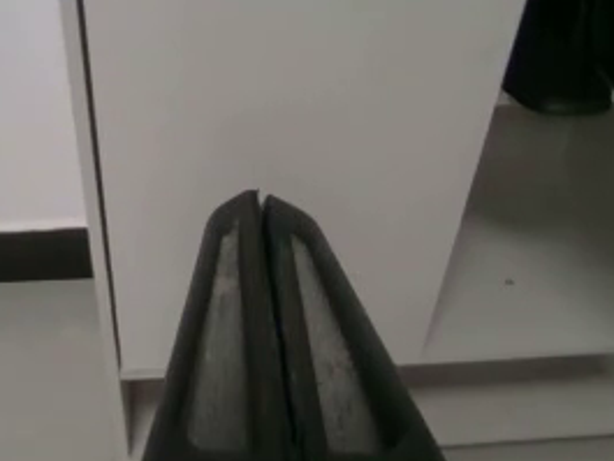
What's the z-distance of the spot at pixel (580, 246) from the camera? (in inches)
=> 28.1
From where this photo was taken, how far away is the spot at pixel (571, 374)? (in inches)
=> 29.5
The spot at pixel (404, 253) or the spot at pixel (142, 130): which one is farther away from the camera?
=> spot at pixel (404, 253)
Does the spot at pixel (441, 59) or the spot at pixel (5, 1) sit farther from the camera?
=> spot at pixel (5, 1)
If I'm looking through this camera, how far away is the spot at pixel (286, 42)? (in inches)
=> 15.6
